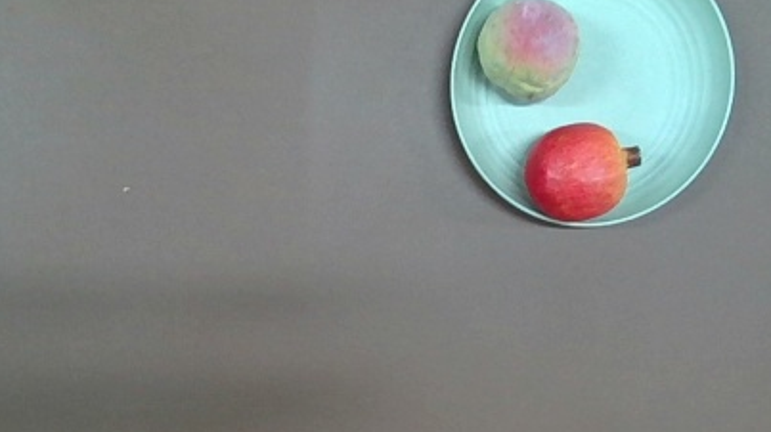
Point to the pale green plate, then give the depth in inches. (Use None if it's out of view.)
(678, 21), 23 in

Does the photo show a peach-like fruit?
Yes

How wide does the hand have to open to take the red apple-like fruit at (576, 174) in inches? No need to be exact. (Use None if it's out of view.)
3 in

